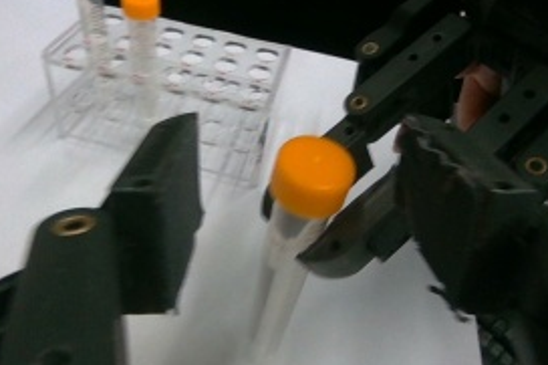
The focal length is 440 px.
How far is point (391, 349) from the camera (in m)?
0.238
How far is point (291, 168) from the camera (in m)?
0.112
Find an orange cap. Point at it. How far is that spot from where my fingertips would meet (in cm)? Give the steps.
Where the fingertips would meet: at (297, 162), depth ≈ 11.4 cm
Orange cap: at (313, 176), depth ≈ 11.2 cm
Ahead = object depth − fingertip depth = 11.2 − 11.4 = -0.2 cm
Right of the fingertips ≈ 0.4 cm
Down from the fingertips ≈ 0.3 cm
Total distance = √(ahead² + right² + down²) = √((-0.2)² + 0.4² + 0.3²) = 0.5 cm
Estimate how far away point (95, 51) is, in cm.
29.9
